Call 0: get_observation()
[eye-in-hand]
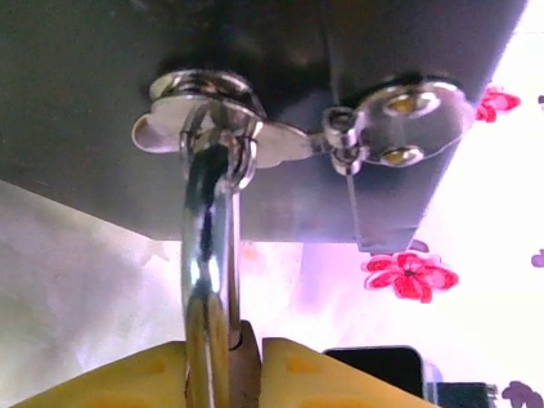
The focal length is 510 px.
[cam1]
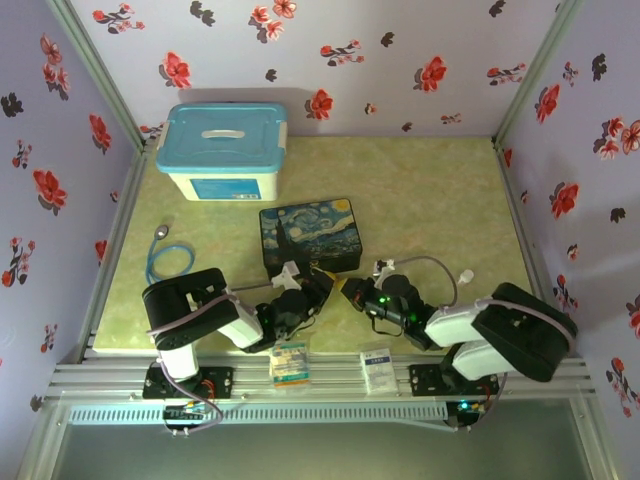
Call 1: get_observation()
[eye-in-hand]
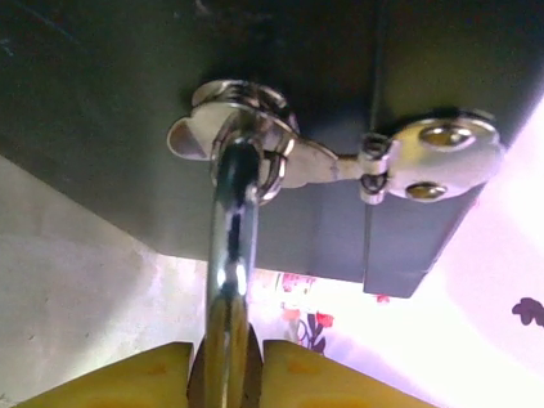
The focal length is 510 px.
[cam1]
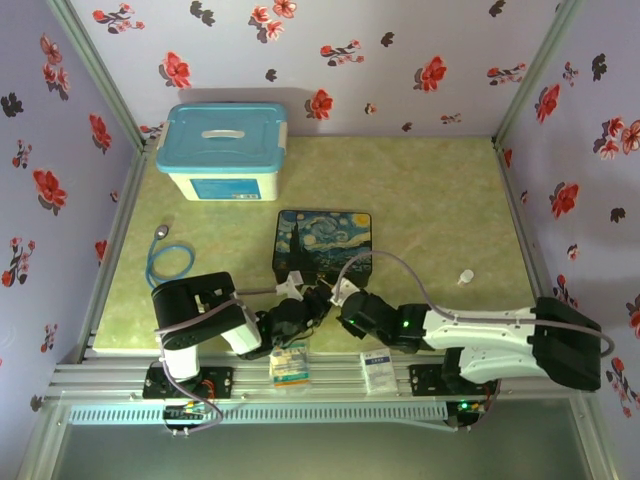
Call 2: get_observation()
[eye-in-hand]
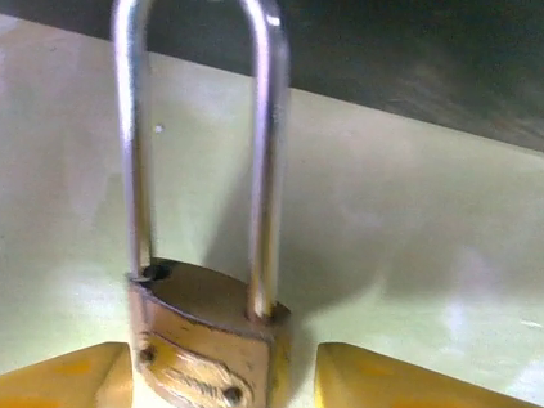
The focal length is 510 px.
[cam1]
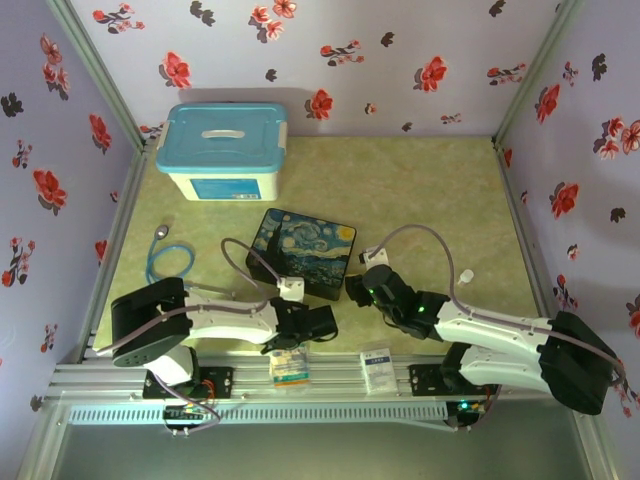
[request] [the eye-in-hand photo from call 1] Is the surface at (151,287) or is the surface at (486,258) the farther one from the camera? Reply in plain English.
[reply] Between the surface at (151,287) and the surface at (486,258), the more distant from the lens is the surface at (486,258).
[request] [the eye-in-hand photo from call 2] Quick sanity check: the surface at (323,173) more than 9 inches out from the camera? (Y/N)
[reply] N
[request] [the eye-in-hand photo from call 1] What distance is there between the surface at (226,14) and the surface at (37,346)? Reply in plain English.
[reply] As the crow flies, the surface at (226,14) to the surface at (37,346) is 3.8 inches.
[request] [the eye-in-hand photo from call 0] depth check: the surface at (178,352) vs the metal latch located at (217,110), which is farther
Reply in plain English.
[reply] Between the surface at (178,352) and the metal latch located at (217,110), the one lying at greater depth is the surface at (178,352).
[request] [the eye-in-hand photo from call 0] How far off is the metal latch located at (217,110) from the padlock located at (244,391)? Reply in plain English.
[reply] The distance of the padlock located at (244,391) from the metal latch located at (217,110) is about 1.7 inches.
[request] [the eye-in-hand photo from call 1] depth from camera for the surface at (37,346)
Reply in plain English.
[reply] The camera depth at the surface at (37,346) is 4.5 inches.
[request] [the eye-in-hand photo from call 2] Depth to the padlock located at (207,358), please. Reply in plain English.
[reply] From the look of it, the padlock located at (207,358) is 3.4 inches from the camera.
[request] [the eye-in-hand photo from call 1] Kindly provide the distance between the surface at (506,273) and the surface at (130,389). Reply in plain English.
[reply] The distance of the surface at (506,273) from the surface at (130,389) is about 25.5 inches.
